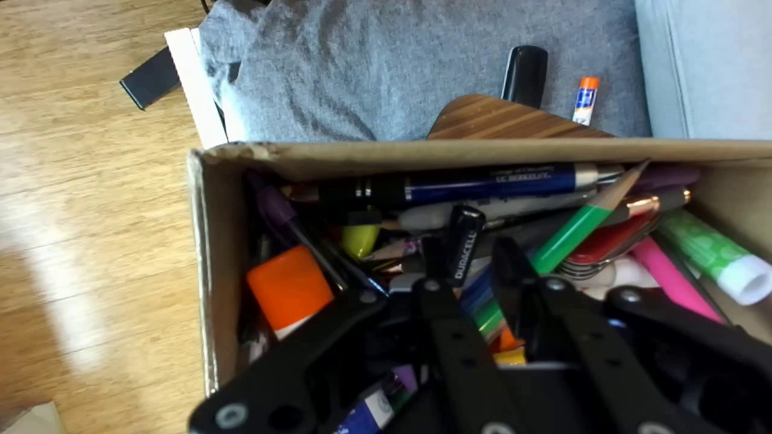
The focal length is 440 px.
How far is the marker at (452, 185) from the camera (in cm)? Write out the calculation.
Actual size ≈ 13.5 cm
Edge pixels: (289, 197), (620, 173)
Size in the image = √((620 − 289)² + (197 − 173)²) = 332 px
Depth = focal length × actual size ÷ size in the image = 440 × 13.5 ÷ 332 = 17.9 cm
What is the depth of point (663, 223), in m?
0.22
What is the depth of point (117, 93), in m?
1.05
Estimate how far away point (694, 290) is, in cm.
19.6
